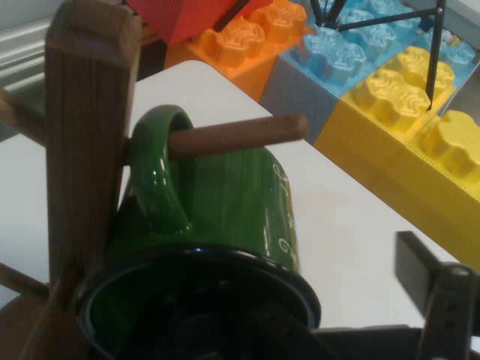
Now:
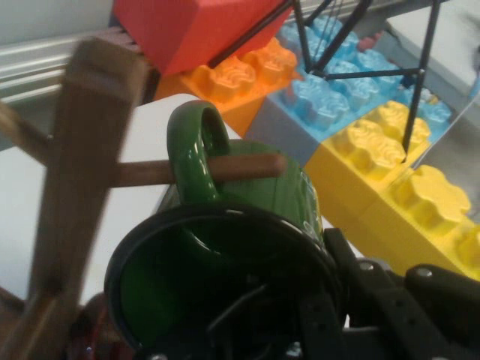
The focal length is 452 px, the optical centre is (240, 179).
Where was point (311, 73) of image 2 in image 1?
[323, 25]
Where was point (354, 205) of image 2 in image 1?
[380, 159]
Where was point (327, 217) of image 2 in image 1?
[353, 176]
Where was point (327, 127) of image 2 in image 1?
[344, 81]
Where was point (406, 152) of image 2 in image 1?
[431, 99]
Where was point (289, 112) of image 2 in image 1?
[303, 70]
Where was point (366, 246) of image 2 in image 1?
[397, 200]
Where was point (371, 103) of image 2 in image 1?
[389, 50]
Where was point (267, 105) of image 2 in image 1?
[280, 65]
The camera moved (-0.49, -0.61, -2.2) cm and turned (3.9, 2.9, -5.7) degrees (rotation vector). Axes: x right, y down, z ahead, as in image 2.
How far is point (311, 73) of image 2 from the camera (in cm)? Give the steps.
Same point in image 1: (323, 25)
Lens distortion: small
With the camera's turn undone = (323, 25) rotated by (-3.9, -2.9, 5.7) degrees = (311, 67)
Parallax in y = 67 - 73 = -6 px, too small to triangulate
Estimated depth ≈ 106.7 cm
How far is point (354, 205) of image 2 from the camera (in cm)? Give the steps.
Same point in image 1: (380, 159)
Lens distortion: small
With the camera's turn undone = (380, 159) rotated by (-3.9, -2.9, 5.7) degrees = (355, 202)
Parallax in y = 202 - 205 = -3 px, too small to triangulate
Estimated depth ≈ 98.3 cm
